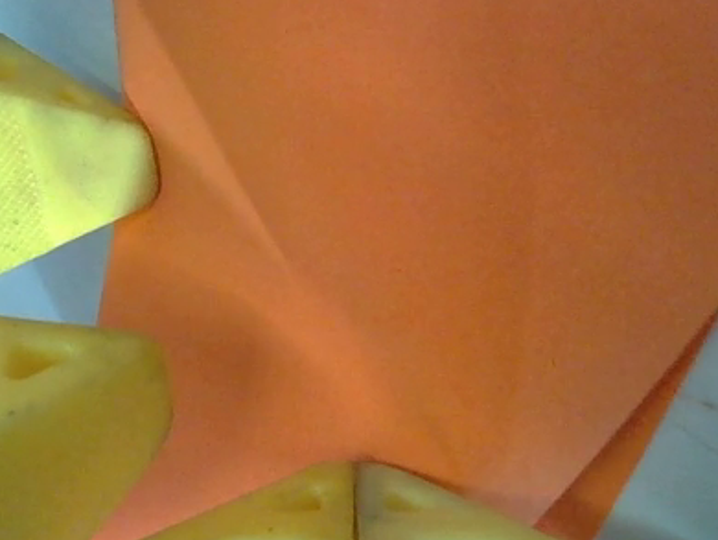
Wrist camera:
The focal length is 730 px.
is the spot at pixel (243, 89) nearer to camera compared to the spot at pixel (475, 10)
Answer:
No.
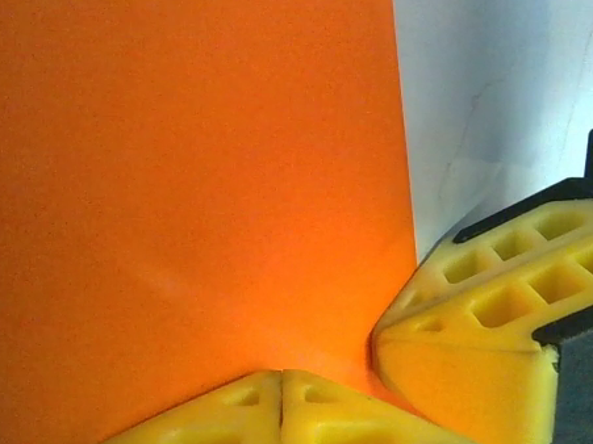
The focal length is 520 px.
is the spot at pixel (183, 393) nearer to camera compared to the spot at pixel (401, 47)
Answer:
Yes.
